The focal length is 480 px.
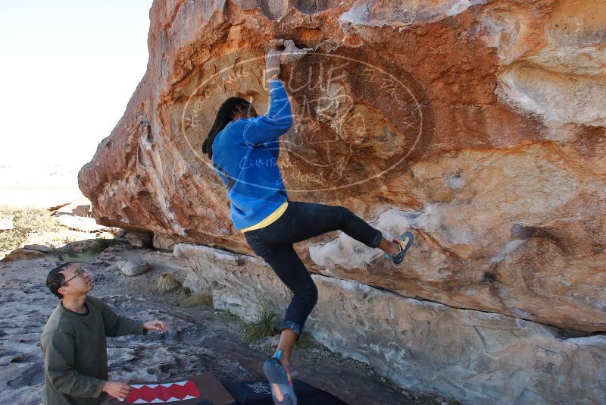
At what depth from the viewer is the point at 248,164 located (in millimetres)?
2771

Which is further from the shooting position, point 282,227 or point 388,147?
point 388,147

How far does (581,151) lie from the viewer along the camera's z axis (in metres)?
2.65

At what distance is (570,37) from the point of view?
2.50 meters

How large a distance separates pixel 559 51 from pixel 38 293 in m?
7.20

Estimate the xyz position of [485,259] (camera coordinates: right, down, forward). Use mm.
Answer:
(1267, 391, 3316)

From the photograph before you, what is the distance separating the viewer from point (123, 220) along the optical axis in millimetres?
8070

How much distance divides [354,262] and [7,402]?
2.86 m

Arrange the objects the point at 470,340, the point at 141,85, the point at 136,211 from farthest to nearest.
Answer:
the point at 136,211 > the point at 141,85 > the point at 470,340

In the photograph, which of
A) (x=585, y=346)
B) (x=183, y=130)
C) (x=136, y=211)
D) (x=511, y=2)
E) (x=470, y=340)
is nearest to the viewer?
(x=511, y=2)

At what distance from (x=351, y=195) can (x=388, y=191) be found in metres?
0.39

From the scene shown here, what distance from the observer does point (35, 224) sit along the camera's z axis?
12430mm

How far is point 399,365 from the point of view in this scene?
4105mm

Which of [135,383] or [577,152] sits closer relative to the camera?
[577,152]

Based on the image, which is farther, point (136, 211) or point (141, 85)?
point (136, 211)

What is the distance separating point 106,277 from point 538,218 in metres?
7.40

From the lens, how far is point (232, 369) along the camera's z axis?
4.38 metres

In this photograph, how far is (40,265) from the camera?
353 inches

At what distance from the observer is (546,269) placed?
310 cm

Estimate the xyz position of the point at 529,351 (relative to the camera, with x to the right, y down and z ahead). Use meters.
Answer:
(1.59, 1.04, 3.36)

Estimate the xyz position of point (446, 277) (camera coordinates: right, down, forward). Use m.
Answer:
(1.07, 0.55, 3.56)

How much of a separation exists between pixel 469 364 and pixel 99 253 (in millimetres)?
8325

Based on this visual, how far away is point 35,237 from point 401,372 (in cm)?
1032
